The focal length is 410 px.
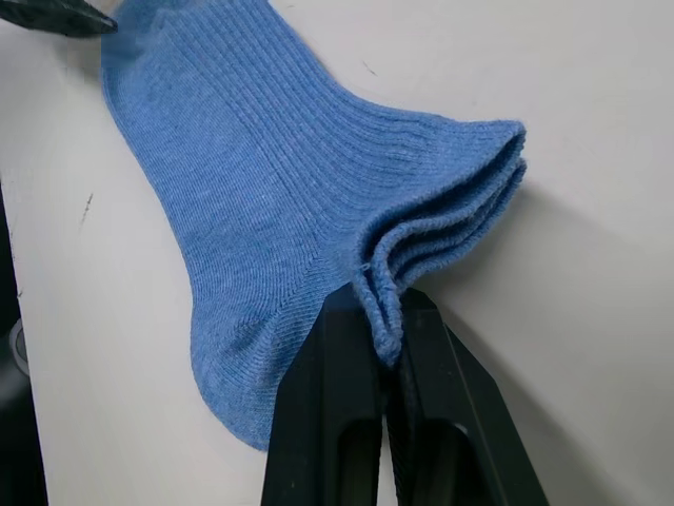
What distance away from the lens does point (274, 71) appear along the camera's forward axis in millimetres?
141

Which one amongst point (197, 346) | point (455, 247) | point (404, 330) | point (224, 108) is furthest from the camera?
point (224, 108)

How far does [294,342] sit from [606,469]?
7.0 cm

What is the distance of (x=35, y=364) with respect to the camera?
0.151 metres

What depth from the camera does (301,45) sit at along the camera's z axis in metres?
0.141

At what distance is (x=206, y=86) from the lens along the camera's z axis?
15.3cm

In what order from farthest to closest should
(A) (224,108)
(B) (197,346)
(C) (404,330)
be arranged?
(A) (224,108), (B) (197,346), (C) (404,330)

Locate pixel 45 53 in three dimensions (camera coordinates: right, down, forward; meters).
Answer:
(-0.178, -0.122, 0.248)

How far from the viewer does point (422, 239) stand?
8.4 centimetres

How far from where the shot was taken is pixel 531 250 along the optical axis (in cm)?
9.3

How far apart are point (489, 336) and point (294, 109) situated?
3.56 inches

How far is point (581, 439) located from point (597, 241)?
42mm

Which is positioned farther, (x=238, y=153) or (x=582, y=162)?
(x=238, y=153)

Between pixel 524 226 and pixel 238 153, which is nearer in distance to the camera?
pixel 524 226

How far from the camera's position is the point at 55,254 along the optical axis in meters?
0.172

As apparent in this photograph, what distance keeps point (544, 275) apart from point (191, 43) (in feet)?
0.502

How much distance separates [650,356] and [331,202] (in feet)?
0.264

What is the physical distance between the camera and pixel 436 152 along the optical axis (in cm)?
9.5

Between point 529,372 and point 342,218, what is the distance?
0.057 meters

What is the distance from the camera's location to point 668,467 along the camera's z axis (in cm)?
7.6

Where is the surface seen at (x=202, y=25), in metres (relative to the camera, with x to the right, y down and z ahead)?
(-0.052, -0.089, 0.160)

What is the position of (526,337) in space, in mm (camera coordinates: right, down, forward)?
(42, 19, 89)

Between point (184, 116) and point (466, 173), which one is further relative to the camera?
point (184, 116)
